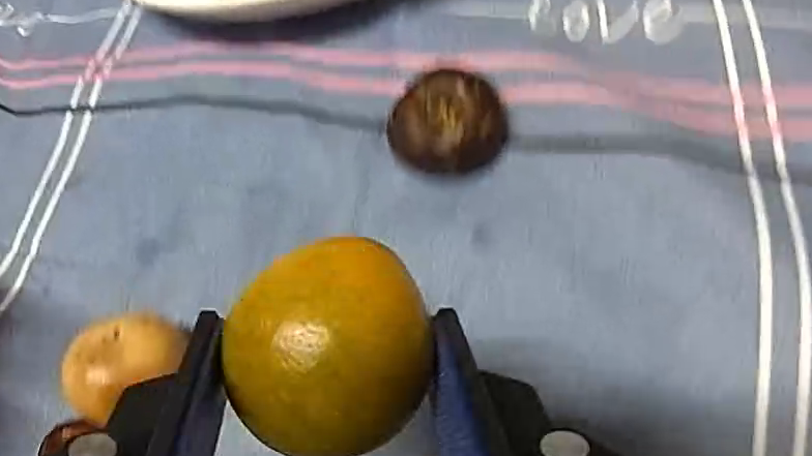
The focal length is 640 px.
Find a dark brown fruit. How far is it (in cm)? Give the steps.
Position in the image: (446, 121)
Opposite edges: (387, 122), (509, 122)
Size in the image = 509 - 387 = 122 px
Actual size ~ 4.4 cm
Depth = focal length * actual size / size in the image = 640 * 4.4 / 122 = 23.1 cm
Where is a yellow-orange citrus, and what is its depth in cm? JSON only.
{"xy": [327, 348], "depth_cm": 10.0}
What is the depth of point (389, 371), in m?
0.101
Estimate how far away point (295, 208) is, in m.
0.241
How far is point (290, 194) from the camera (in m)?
0.245
